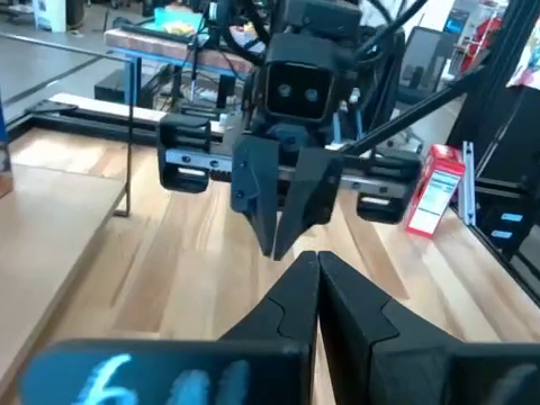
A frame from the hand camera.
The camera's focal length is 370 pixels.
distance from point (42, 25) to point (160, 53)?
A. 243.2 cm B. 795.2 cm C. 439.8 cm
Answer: C.
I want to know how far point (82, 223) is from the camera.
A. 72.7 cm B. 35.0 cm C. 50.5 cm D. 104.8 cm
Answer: B.
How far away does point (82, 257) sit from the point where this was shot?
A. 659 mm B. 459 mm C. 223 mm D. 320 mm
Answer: D.
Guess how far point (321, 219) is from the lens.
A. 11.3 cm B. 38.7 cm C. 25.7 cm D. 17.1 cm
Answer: C.
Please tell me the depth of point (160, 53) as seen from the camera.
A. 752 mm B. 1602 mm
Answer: B.
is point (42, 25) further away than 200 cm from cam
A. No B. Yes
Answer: B.
